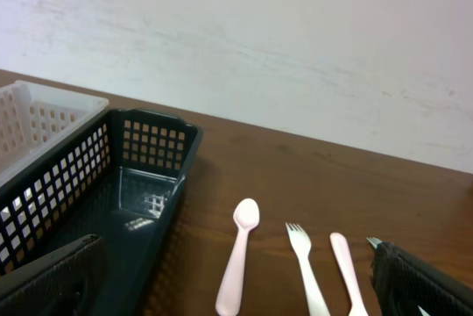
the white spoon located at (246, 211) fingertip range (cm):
27.5
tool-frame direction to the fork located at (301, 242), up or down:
down
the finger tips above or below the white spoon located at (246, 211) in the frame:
below
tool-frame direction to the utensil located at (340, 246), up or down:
down
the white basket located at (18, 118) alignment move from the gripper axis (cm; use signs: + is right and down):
(-27.6, 3.2)
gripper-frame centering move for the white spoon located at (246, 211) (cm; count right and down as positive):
(1.0, 14.6)
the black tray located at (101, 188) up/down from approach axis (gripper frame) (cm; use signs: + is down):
10.9
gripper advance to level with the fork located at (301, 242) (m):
0.198
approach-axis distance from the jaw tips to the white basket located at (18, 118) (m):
0.267
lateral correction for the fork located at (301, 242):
right
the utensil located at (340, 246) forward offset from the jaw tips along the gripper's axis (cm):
20.0
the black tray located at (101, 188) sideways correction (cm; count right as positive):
-17.0
